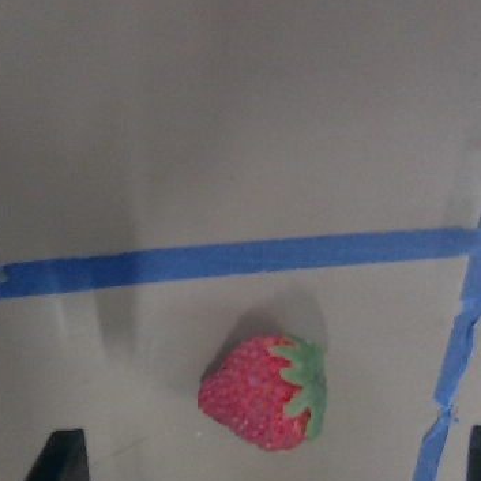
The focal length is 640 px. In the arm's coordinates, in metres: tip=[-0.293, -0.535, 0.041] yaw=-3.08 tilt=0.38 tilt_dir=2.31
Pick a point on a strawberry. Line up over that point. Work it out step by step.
Strawberry: pixel (266, 391)
Going straight down, the gripper lands at: (270, 433)
Gap right in the image ≈ 0.000 m
Gap up in the image ≈ 0.010 m
Image right, in the arm's axes = (cos(yaw), sin(yaw)) = (cos(-3.08), sin(-3.08)) = (-0.998, -0.062)
Image up, in the arm's axes = (-sin(yaw), cos(yaw)) = (0.062, -0.998)
Move = gap right × image right + gap up × image up = 0.000 × (-0.998, -0.062) + 0.010 × (0.062, -0.998) = (0.001, -0.010) m
Target = tip + move = (-0.293, -0.535) + (0.001, -0.010) = (-0.292, -0.545) m
Length of the move = √(0.001² + (-0.010)²) = 0.010 m
Already lined up (within 0.02 m)? 0.010 < 0.02, so yes
